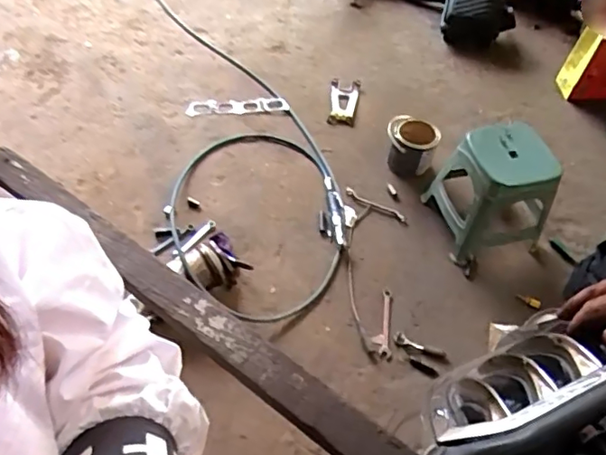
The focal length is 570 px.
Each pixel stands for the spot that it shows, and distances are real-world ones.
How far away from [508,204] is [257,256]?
30.52 inches

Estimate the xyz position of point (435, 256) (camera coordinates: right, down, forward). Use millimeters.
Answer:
(424, 93, 1844)

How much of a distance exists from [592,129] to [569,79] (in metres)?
0.216

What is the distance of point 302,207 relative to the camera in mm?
1852

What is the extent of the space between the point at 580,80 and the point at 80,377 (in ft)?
7.725

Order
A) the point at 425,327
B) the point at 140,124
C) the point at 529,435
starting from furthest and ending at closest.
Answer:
1. the point at 140,124
2. the point at 425,327
3. the point at 529,435

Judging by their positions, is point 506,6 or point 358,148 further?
point 506,6

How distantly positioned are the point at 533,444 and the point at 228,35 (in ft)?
7.178

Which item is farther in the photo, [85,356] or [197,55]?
[197,55]

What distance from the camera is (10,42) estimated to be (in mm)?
2175

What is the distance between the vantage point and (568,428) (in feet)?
1.287

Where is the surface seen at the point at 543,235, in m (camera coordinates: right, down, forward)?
(0.795, 0.027, 1.919)

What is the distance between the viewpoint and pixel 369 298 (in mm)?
1780

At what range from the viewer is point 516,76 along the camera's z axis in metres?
2.350

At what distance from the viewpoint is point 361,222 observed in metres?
1.859

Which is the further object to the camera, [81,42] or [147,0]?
[147,0]

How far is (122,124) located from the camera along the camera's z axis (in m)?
1.975

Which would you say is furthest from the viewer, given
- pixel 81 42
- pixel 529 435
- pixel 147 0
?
pixel 147 0

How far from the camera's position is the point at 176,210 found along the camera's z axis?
1.795 m

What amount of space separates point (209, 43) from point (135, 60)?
31.2cm

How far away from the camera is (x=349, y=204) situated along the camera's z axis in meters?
1.888

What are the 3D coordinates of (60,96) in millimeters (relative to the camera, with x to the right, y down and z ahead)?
(-884, -477, 2075)

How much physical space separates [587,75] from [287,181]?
4.030 ft
